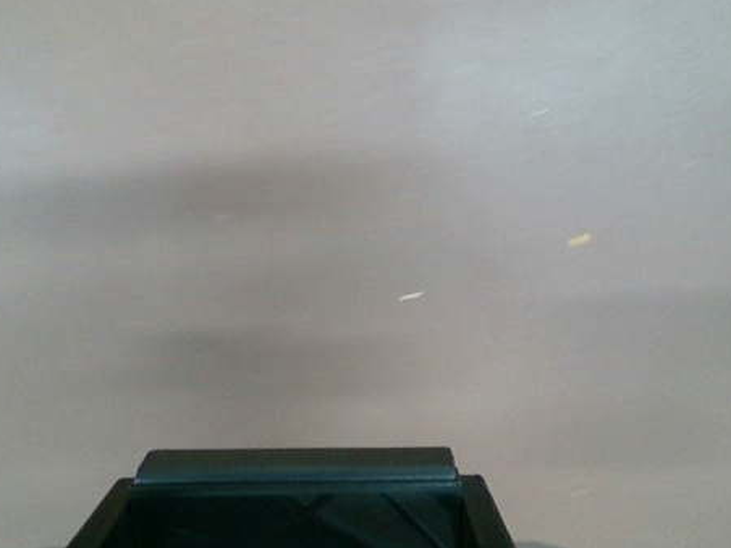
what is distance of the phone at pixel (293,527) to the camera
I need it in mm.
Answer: Roughly 136mm.
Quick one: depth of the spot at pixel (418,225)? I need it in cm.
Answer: About 30.0cm from the camera.
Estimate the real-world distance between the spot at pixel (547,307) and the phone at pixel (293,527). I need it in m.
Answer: Approximately 0.203m.
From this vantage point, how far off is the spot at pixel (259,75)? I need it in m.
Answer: About 0.287m.
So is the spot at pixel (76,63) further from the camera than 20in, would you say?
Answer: No
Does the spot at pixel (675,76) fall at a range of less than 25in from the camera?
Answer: Yes
